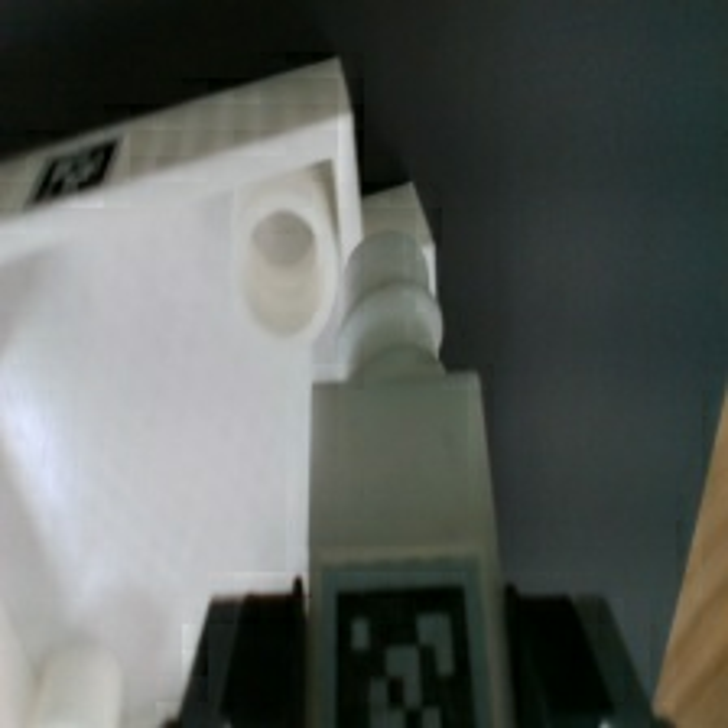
Question: what is distance of point (69,167) to the camera
Don't use digits.
Answer: One hundred forty-eight millimetres

Question: what is distance of the panel at (147,424) to the camera
Don't use digits.
Answer: One hundred ninety-six millimetres

Question: what is distance of point (427,495) to the camera
Don't use digits.
Answer: Eighty-one millimetres

Question: what is distance of point (138,628) to the camera
Don't use digits.
Answer: Two hundred twenty-five millimetres

Question: what is distance of the round corner socket at (284,245) to the camera
Don't use digits.
Answer: One hundred seventy-five millimetres

